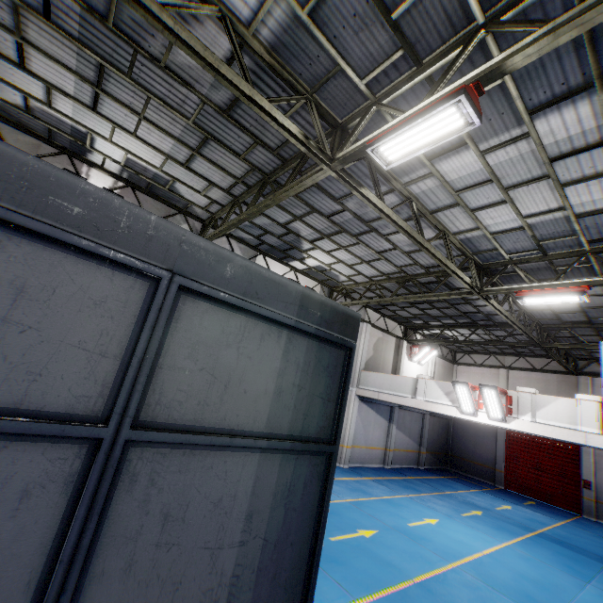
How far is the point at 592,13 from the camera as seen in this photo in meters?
3.19

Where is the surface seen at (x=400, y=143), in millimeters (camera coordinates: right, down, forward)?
(1627, -2582, 4934)

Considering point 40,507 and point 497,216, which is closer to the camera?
point 40,507

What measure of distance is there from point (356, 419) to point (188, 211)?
13.9 metres

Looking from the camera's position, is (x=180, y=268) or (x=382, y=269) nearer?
(x=180, y=268)

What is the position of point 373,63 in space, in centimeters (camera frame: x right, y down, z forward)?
(125, -413, 524)

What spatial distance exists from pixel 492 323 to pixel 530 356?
7805 millimetres

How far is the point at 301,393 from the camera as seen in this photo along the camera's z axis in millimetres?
2805

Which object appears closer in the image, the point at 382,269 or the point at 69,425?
the point at 69,425

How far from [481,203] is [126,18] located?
8.64m

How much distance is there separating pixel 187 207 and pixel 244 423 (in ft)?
35.7

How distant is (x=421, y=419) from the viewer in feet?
70.6

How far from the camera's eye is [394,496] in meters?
13.0

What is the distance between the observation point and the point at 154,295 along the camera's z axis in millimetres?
2023

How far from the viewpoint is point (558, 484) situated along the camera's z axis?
18.4 m

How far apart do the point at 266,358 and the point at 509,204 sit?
26.6 feet

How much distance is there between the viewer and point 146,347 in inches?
77.2

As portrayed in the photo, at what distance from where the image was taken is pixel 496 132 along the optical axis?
19.6 ft

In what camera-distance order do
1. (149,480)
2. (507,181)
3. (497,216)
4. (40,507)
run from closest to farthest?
(40,507), (149,480), (507,181), (497,216)

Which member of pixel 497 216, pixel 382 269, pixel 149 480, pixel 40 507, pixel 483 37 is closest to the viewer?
pixel 40 507

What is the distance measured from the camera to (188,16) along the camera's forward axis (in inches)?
203

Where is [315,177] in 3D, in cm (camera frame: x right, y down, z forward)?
(30, -272, 662)

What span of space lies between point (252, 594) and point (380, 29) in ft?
23.5
